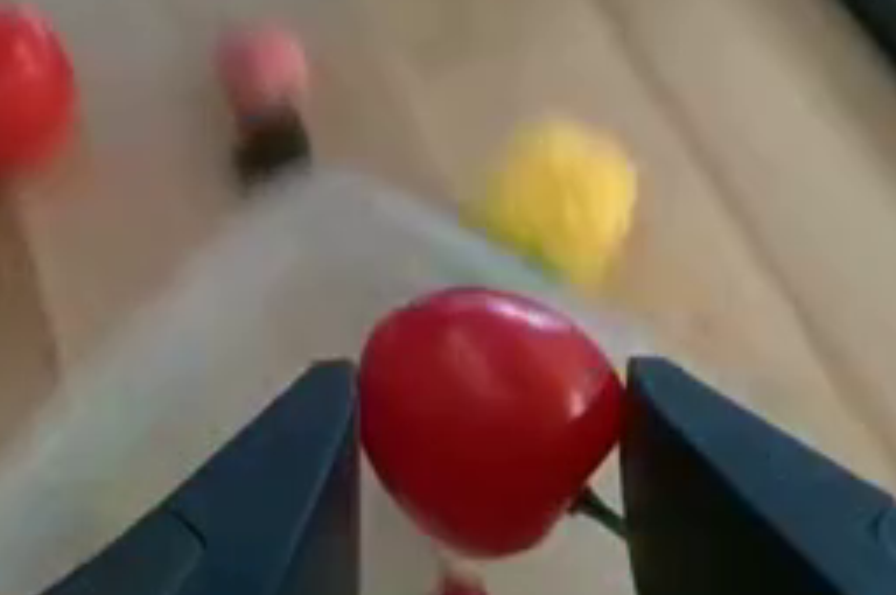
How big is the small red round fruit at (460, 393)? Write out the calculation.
True size ≈ 2.4 cm
Endpoints: (376, 323), (578, 491)
Size in pixels = √((578 − 376)² + (491 − 323)²) = 263 px
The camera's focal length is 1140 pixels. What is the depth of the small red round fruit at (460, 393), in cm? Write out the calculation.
Distance from the camera = focal length × true size ÷ size in pixels = 1140 × 2.4 ÷ 263 = 10.4 cm
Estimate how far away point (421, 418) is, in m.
0.102
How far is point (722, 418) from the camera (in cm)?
9.1
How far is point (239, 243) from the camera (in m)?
0.365
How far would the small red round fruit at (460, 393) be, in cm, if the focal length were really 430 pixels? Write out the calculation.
Distance from the camera = focal length × true size ÷ size in pixels = 430 × 2.4 ÷ 263 = 3.9 cm
